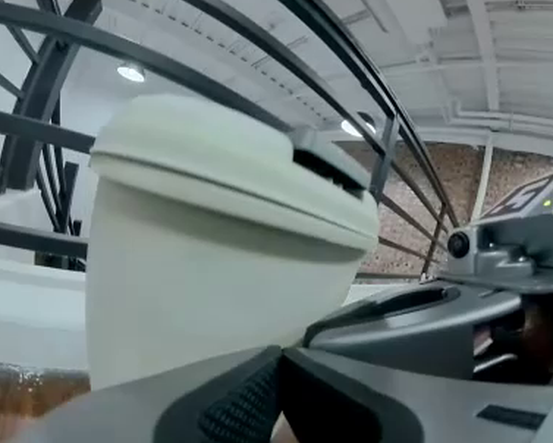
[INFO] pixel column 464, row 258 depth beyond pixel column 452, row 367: 0.047 meters
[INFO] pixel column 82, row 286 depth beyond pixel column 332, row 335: 0.330 meters
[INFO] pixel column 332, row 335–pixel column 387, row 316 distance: 0.028 meters
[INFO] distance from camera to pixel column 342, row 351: 0.077 meters
